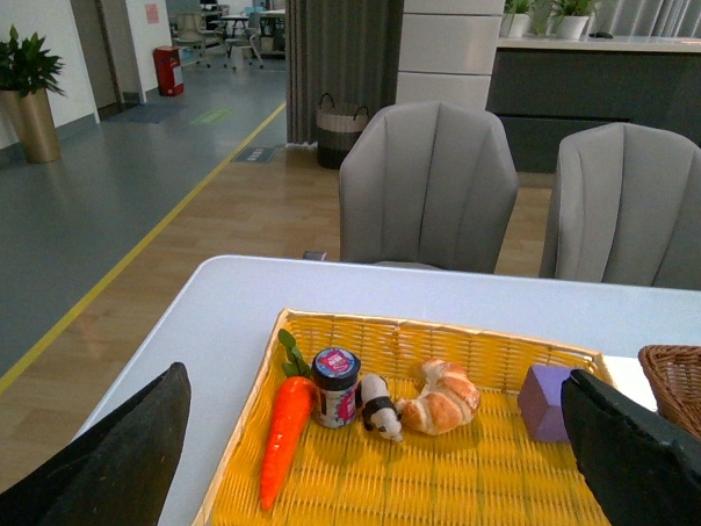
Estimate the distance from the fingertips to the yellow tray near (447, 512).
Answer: 383 mm
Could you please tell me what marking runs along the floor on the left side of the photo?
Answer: A long, straight yellow line
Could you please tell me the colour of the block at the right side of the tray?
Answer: Purple
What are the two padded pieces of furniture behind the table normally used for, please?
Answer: They are chairs, normally used for sitting on.
